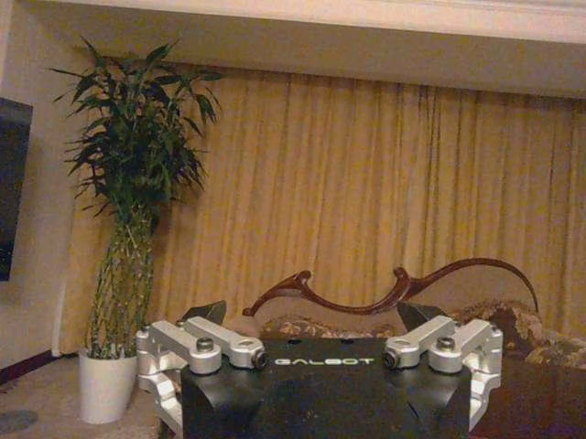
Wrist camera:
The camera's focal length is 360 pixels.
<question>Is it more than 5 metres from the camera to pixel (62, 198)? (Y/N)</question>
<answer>N.</answer>
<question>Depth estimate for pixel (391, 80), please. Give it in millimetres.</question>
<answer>2635 millimetres.</answer>
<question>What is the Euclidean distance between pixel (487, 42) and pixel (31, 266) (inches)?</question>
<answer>122.1 inches.</answer>
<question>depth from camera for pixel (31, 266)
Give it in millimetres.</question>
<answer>2348 millimetres.</answer>
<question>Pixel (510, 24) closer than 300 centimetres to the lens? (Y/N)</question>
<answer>Y.</answer>
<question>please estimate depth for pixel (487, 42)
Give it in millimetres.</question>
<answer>1966 millimetres.</answer>
